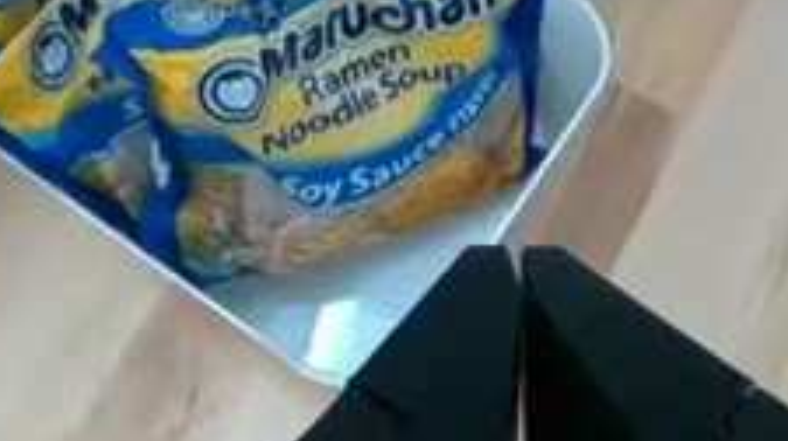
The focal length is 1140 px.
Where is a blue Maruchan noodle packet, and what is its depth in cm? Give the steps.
Position in the image: (341, 110)
Edges: (159, 152), (536, 55)
Size in the image = sqrt((536 - 159)^2 + (152 - 55)^2) = 389 px
Real size ≈ 11.9 cm
Depth = focal length * real size / size in the image = 1140 * 11.9 / 389 = 34.9 cm
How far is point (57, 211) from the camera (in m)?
0.410
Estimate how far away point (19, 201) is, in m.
0.412
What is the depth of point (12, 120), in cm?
33.2
